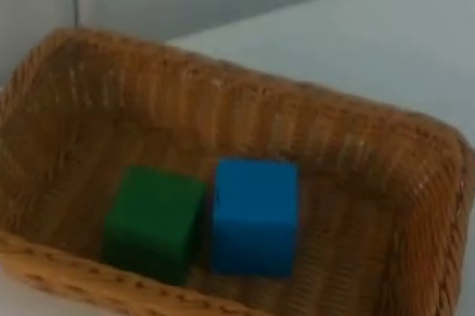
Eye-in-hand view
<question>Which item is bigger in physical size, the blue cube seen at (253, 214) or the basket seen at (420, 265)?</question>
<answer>the basket</answer>
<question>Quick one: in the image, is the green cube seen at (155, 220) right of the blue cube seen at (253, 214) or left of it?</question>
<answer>left</answer>
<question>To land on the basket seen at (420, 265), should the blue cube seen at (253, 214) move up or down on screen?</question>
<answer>down</answer>
